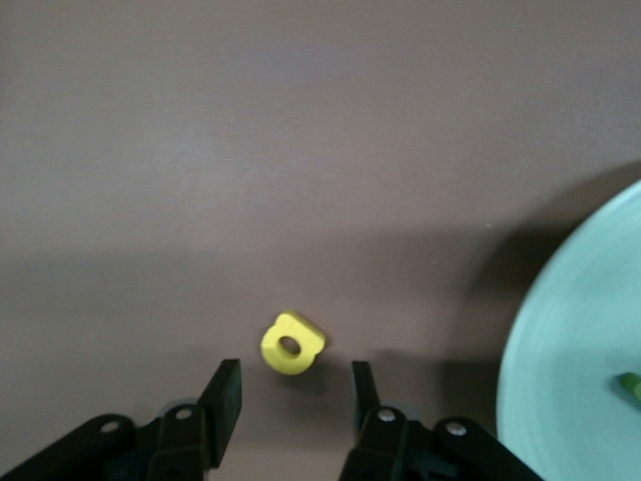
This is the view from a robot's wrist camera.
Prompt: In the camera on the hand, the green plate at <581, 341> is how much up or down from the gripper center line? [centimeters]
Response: up: 2.1

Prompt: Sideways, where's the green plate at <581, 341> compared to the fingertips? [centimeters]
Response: right: 11.5

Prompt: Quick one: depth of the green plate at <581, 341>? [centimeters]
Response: 15.5

